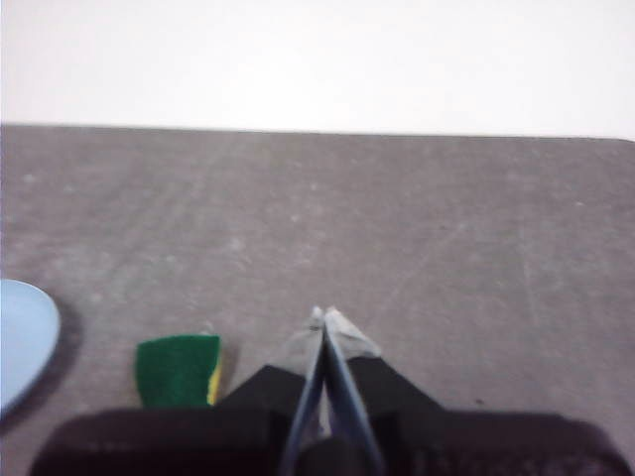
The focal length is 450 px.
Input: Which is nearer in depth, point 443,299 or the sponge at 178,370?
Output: the sponge at 178,370
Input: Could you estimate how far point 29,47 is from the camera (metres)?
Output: approximately 0.753 m
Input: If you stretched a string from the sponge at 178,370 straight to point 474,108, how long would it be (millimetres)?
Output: approximately 636 mm
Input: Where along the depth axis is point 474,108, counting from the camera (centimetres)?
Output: approximately 75.7 cm
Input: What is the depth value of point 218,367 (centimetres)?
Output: approximately 37.0 cm
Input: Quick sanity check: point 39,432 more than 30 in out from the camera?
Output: nope
